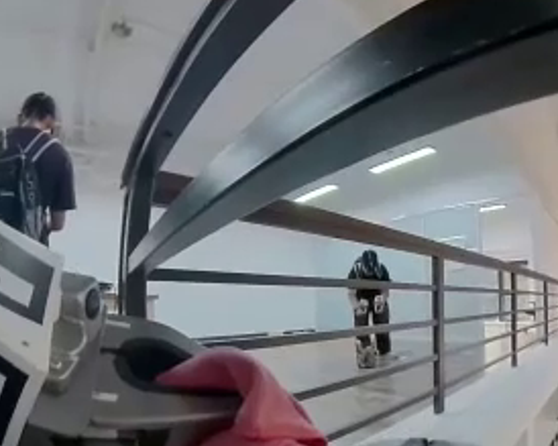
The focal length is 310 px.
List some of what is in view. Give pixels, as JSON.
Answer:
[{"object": "backpack", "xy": [19, 174]}]

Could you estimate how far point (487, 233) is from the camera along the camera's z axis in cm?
399.0

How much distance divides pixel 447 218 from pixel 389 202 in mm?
1269

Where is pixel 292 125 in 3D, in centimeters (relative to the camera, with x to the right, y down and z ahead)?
(0.4, -4.3, 14.3)

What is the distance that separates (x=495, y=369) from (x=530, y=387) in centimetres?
34.1

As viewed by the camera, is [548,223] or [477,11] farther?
[548,223]

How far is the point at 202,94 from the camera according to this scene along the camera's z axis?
39.3cm

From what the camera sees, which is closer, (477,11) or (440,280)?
(477,11)

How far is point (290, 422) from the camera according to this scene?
0.562 ft

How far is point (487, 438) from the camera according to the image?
925 millimetres

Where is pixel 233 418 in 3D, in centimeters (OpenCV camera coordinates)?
(-3.6, 11.3, 17.5)

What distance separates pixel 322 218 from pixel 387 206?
5.038 m

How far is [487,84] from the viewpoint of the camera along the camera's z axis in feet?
0.266

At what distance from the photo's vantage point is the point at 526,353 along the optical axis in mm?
2120

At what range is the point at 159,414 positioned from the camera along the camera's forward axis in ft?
0.530

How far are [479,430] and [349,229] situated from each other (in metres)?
1.063

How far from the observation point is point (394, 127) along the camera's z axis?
0.116 m

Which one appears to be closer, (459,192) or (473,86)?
(473,86)
